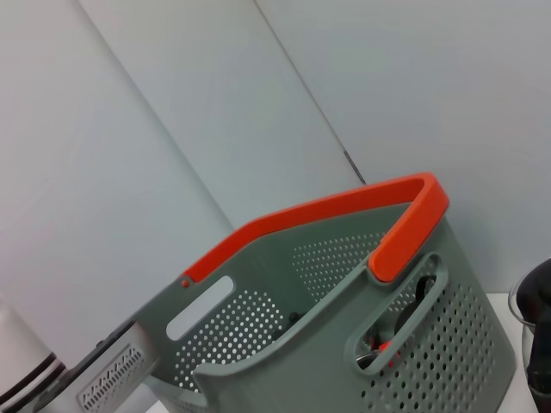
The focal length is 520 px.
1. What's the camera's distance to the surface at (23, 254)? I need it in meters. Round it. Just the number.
0.80
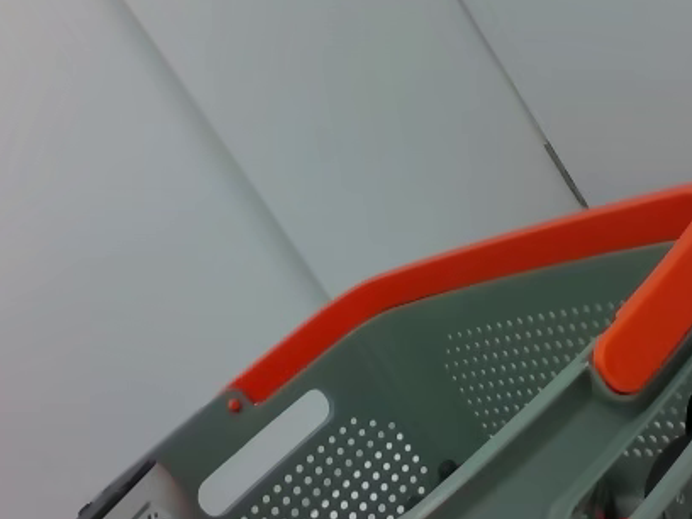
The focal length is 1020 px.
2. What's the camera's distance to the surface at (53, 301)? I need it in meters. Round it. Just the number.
0.87
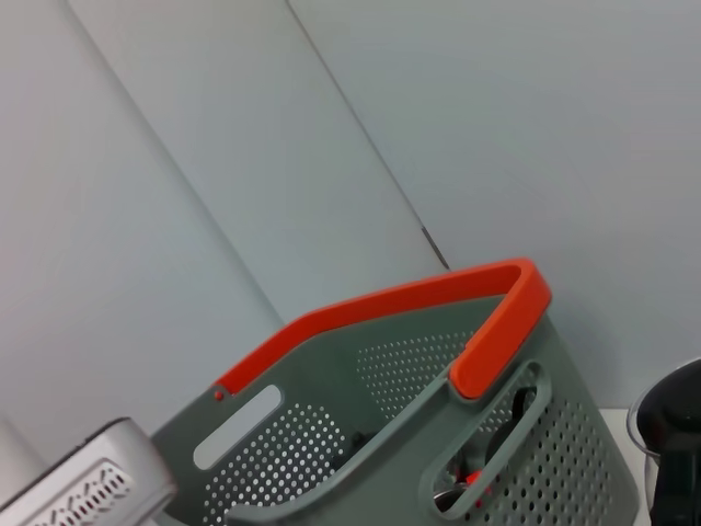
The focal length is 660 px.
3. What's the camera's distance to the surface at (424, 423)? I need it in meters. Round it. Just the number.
0.35
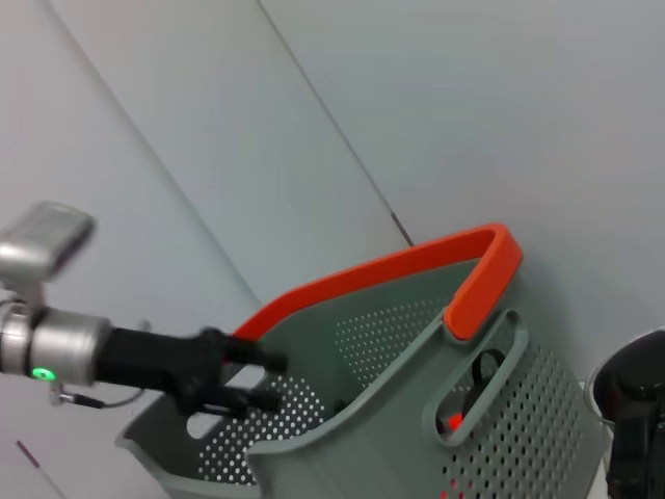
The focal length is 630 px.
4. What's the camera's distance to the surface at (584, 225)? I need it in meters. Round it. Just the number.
0.47
